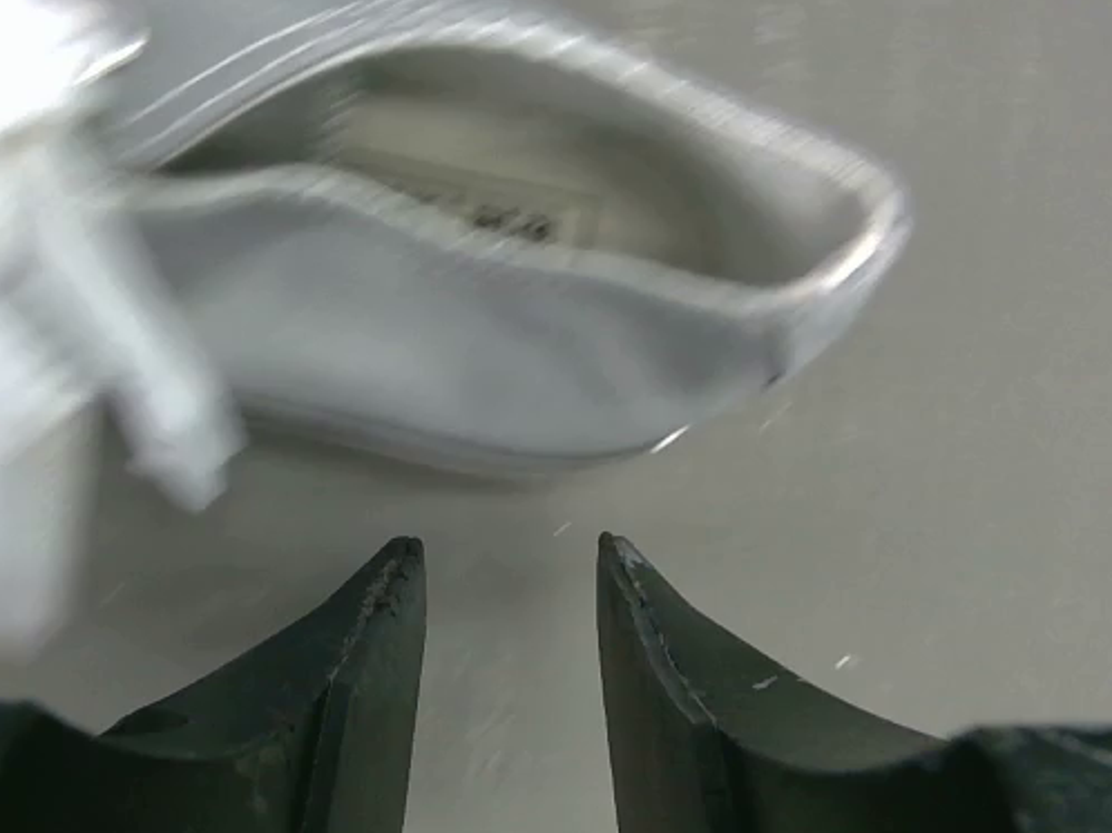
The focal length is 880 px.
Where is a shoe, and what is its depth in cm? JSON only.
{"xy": [458, 233], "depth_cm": 12.8}
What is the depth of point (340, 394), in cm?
13.7
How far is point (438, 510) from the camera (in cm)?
17.4
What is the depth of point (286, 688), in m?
0.083
